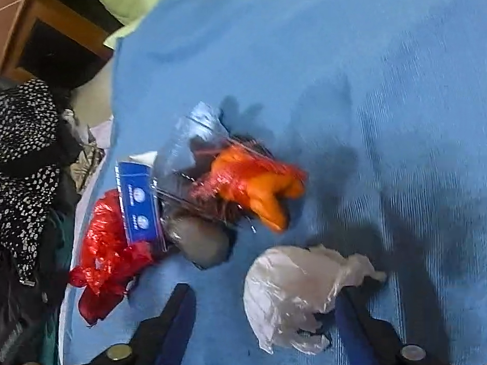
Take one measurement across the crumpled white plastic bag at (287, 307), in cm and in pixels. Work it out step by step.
Real size ≈ 6.1 cm
Edge pixels: (258, 343), (335, 251)
Size in the image = √((335 - 258)² + (343 - 251)²) = 120 px
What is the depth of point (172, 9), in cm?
52.8
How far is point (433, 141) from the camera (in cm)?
15.8
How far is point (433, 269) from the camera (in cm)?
13.6
